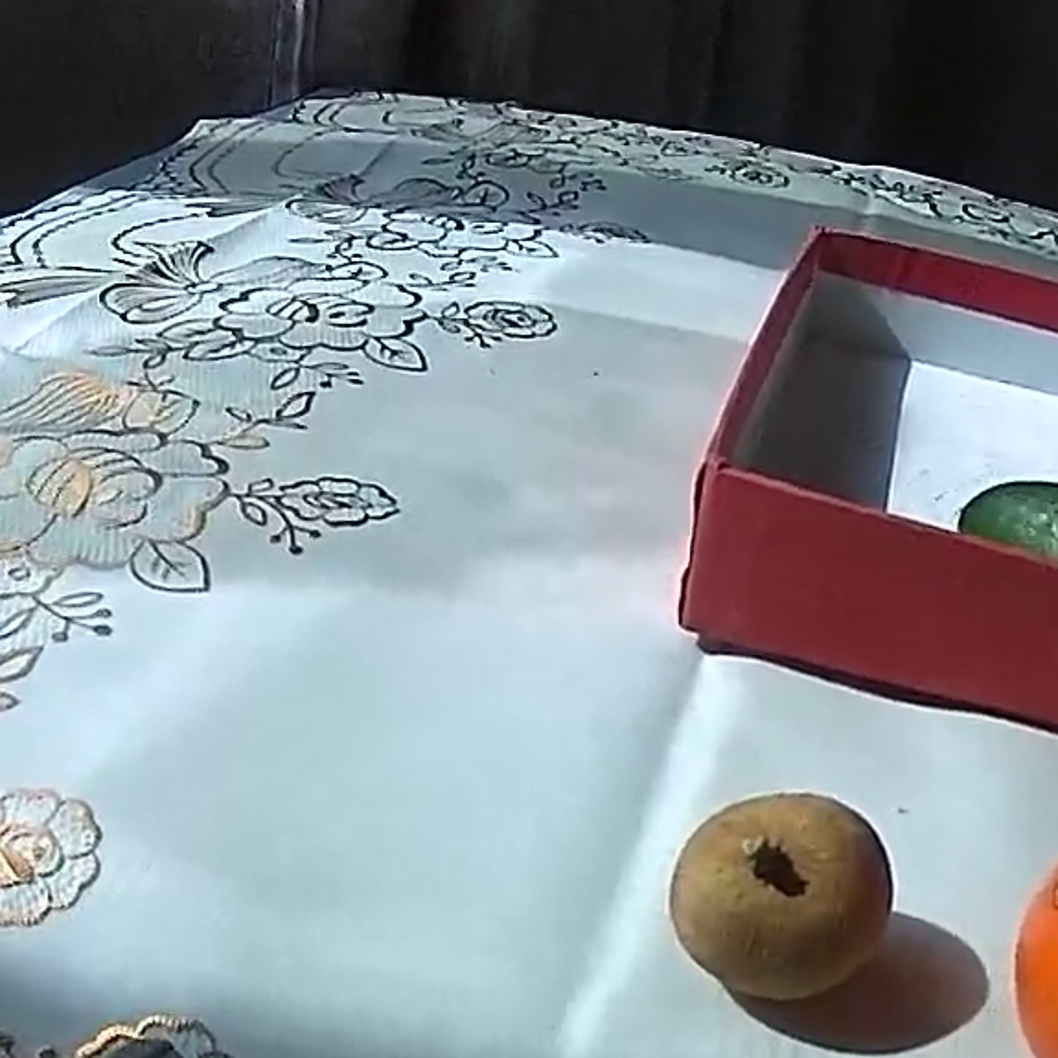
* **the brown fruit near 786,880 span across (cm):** 2.9
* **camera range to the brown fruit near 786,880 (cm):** 17.2
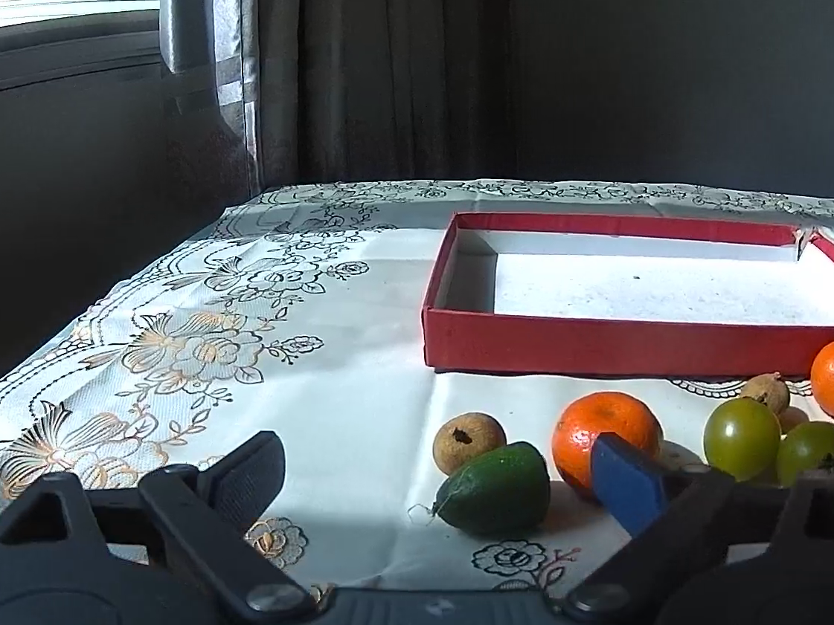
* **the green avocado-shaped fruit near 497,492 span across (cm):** 4.0
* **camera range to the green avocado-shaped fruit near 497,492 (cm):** 18.0
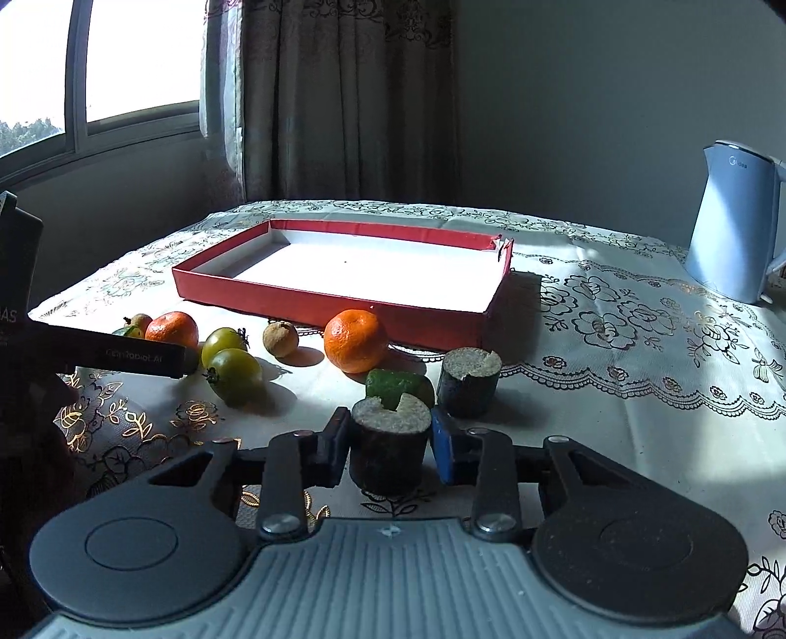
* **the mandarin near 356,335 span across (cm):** 4.2
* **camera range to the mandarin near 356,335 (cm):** 23.2
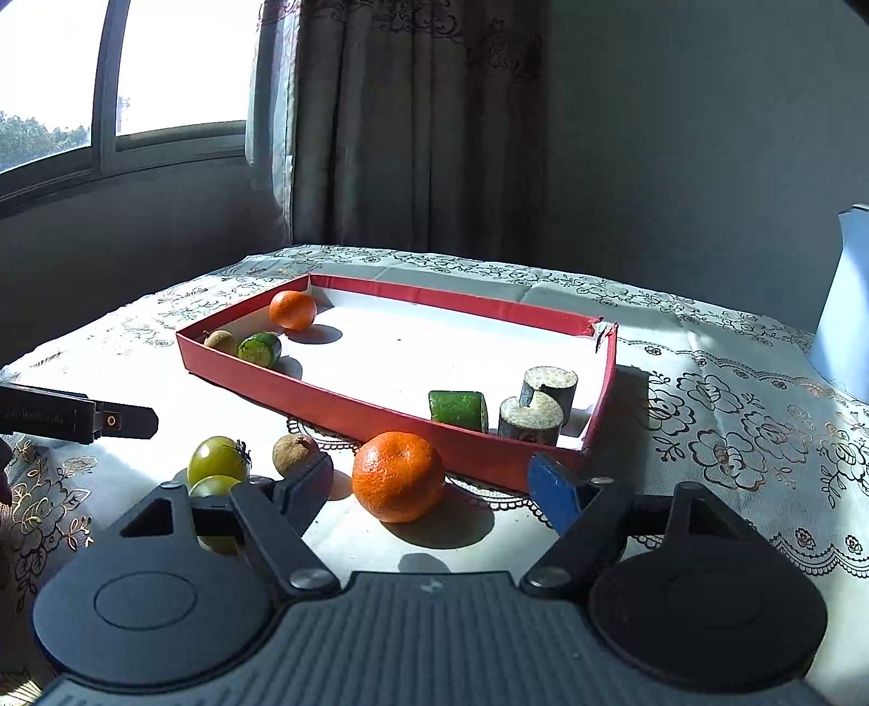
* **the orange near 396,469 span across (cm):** 4.2
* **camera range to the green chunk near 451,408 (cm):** 22.1
